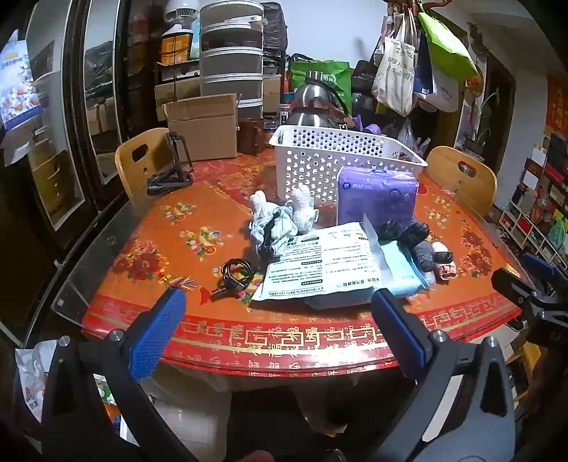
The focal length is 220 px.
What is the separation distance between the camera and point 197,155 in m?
0.62

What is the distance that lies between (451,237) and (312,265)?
0.34 m

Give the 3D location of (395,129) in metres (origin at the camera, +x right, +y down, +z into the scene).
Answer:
(0.521, -0.417, 0.802)

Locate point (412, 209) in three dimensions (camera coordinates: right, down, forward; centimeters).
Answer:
(19.5, -2.1, 27.3)

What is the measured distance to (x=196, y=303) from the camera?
9.61 inches

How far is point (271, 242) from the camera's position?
0.27 m

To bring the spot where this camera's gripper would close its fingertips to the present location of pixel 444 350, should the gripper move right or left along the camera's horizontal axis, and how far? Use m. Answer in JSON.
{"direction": "right", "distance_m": 0.062}

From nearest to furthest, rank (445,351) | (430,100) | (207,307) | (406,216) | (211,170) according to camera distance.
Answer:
(445,351) → (207,307) → (406,216) → (211,170) → (430,100)

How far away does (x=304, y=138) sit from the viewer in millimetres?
528

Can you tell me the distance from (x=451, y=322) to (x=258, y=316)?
0.866 ft

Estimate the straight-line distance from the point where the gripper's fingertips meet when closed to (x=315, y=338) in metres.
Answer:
0.13

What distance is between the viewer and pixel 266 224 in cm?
29.2

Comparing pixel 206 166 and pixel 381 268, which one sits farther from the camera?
pixel 206 166

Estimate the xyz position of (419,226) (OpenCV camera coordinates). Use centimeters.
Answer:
(18.5, 0.3, 24.2)

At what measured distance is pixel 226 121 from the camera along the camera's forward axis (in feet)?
1.87

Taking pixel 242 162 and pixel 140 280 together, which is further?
pixel 242 162

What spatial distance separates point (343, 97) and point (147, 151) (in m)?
1.12

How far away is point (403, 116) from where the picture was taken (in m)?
0.86

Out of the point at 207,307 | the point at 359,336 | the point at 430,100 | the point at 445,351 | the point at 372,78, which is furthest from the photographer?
the point at 372,78

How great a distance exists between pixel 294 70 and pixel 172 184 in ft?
3.69

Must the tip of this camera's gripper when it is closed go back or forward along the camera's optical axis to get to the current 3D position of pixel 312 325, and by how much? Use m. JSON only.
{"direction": "forward", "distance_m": 0.097}

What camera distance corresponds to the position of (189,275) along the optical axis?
27.9 cm

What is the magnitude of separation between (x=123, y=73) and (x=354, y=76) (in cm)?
139.2

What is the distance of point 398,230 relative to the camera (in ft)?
0.88

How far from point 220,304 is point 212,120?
52.1cm

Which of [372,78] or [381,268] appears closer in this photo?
[381,268]

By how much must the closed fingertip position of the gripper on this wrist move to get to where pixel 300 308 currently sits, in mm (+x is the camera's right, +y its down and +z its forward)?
(27, 66, 116)
